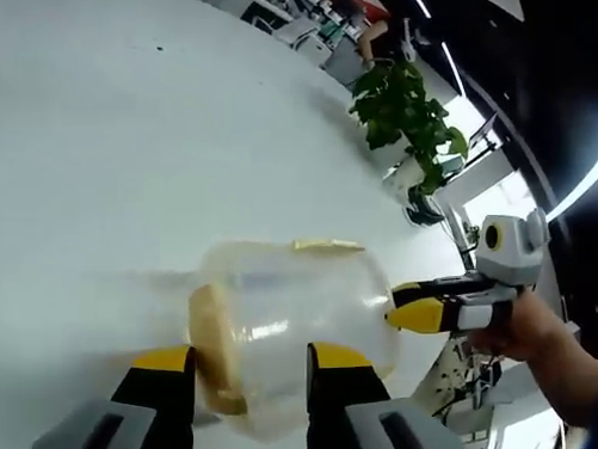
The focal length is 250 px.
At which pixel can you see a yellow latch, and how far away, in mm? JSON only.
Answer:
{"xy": [213, 351], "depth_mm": 93}

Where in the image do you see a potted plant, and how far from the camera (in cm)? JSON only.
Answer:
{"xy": [407, 118], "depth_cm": 54.6}

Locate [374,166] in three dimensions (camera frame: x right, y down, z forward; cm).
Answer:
(20.2, -15.2, 64.2)

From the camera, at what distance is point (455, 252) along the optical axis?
1117 millimetres

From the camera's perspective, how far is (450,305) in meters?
0.18

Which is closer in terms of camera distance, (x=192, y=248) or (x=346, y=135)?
(x=192, y=248)

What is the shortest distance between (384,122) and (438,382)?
2970 mm

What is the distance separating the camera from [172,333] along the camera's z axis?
0.465 ft

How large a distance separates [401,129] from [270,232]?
1.643 ft

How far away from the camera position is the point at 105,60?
193 millimetres

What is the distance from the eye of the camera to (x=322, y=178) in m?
0.39

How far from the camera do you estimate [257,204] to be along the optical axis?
0.849 ft

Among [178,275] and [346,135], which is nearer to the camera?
[178,275]

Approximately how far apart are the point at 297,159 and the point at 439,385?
10.343 feet

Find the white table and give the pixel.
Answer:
(43, 166)

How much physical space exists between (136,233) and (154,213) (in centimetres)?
2.4

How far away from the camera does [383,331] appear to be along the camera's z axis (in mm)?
202

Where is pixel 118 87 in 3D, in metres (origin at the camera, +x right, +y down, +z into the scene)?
(-0.189, -0.153, 0.194)

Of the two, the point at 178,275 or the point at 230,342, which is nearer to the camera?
the point at 230,342

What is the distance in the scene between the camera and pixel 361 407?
59 millimetres
